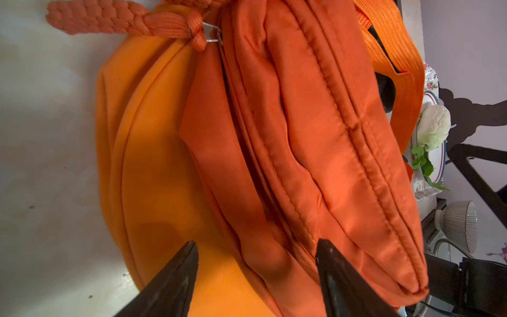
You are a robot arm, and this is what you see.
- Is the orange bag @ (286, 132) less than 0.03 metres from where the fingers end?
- no
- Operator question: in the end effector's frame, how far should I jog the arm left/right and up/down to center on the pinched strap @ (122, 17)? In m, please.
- 0.068 metres to the left; 0.105 metres up
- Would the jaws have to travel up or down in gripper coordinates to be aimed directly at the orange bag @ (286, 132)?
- up
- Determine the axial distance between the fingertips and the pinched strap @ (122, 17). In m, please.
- 0.047 metres
